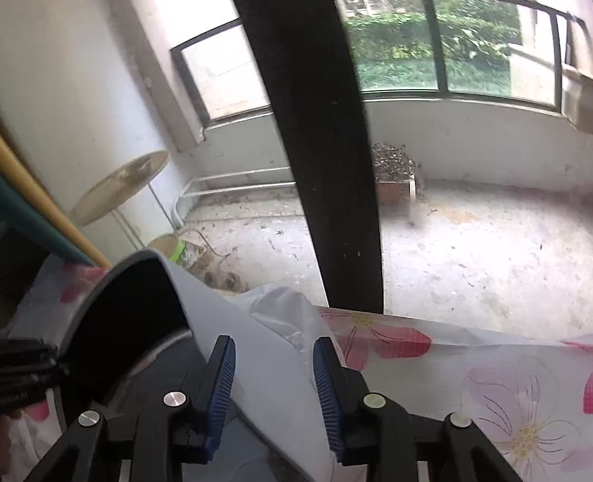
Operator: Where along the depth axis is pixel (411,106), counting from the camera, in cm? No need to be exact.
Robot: Depth: 130 centimeters.
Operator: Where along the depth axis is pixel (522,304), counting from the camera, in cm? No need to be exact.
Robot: Depth: 86 centimeters.
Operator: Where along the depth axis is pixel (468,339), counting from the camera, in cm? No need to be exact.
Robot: Depth: 17 centimeters.
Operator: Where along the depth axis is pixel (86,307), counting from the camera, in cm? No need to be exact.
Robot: Depth: 17 centimeters.
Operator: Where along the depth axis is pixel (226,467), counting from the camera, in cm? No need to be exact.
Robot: Depth: 13 centimeters.
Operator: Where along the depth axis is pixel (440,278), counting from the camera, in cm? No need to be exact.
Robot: Depth: 106 centimeters.
